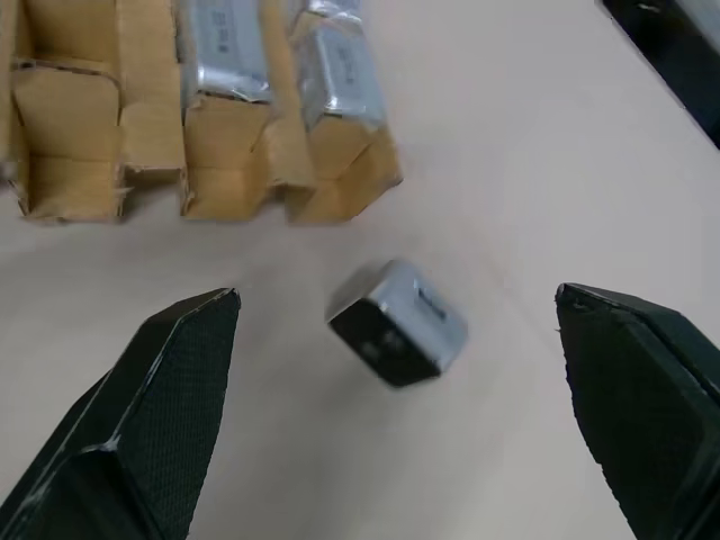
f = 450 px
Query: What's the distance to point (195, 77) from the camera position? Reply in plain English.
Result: Its depth is about 14.3 cm.
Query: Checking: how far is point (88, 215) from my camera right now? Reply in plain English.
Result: The camera is 14.0 cm from point (88, 215).
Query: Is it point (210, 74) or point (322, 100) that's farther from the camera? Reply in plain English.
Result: Point (322, 100) is deeper.
